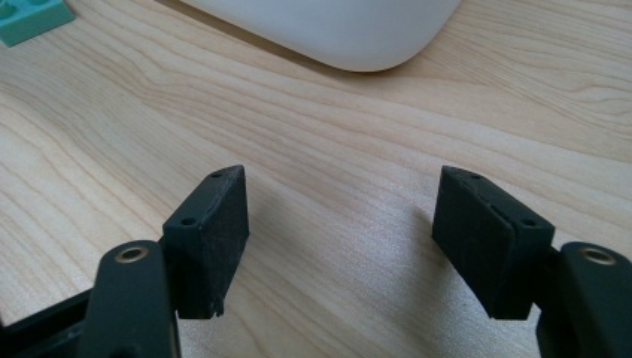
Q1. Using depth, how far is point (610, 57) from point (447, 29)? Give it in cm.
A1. 7.2cm

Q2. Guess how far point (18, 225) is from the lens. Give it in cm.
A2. 10.6cm

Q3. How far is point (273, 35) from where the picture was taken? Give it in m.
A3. 0.131m

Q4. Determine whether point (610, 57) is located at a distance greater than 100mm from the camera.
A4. Yes

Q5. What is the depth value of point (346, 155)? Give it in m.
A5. 0.120m

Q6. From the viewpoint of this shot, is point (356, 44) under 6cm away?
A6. No

